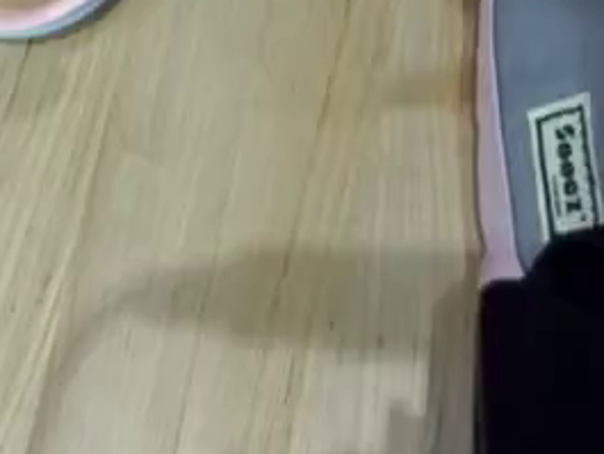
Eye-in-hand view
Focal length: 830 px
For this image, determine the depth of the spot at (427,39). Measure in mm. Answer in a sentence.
The depth of the spot at (427,39) is 284 millimetres.
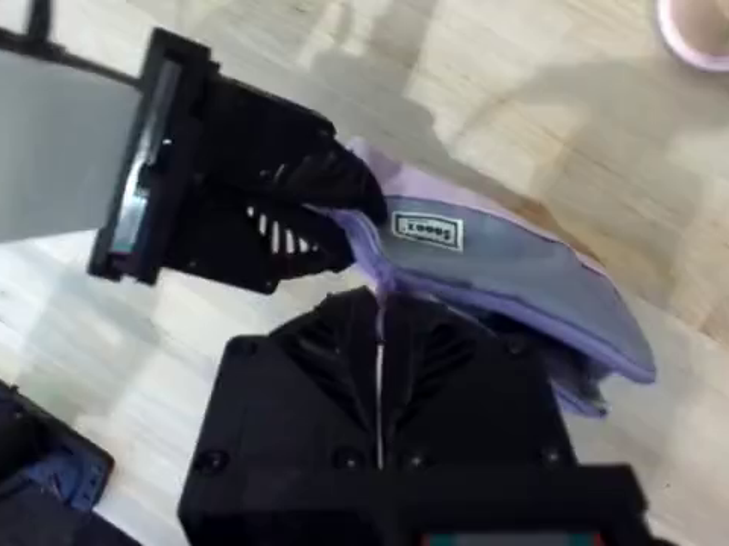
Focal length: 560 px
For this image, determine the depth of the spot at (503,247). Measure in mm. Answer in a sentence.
The depth of the spot at (503,247) is 295 millimetres.
